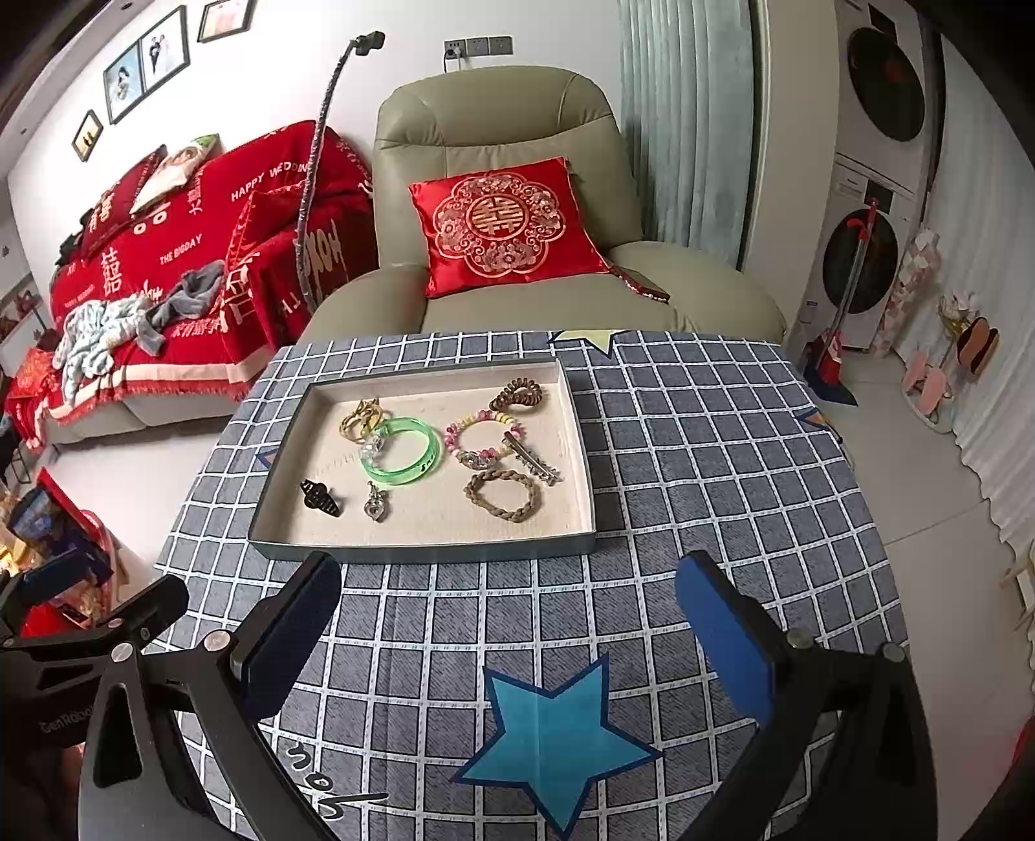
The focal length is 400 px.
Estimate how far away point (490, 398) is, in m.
0.426
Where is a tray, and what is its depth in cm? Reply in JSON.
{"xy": [433, 524], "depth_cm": 32.4}
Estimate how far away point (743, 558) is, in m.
0.277
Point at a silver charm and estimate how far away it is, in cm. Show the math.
Pixel: (526, 457)
Opposite edges: (504, 440), (556, 481)
Apparent size = sqrt((556 - 504)^2 + (481 - 440)^2) = 66 px
Physical size ≈ 6.0 cm
Distance = focal length * physical size / apparent size = 400 * 6.0 / 66 = 36.4 cm
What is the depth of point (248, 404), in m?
0.461
